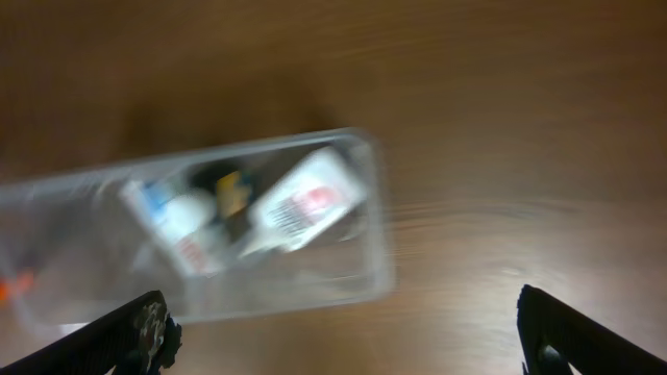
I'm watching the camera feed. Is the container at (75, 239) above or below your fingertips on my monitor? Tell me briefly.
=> The container at (75, 239) appears above the fingertips in the photo.
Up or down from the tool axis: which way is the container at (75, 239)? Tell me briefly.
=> It's down in the gripper's frame.
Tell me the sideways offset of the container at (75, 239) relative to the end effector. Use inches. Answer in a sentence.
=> Seen from the wrist camera, the container at (75, 239) is offset from the fingertips by 11.5in left.
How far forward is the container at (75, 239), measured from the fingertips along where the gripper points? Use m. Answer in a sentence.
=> The fingertips would come level with the container at (75, 239) after a forward move of 0.249m.
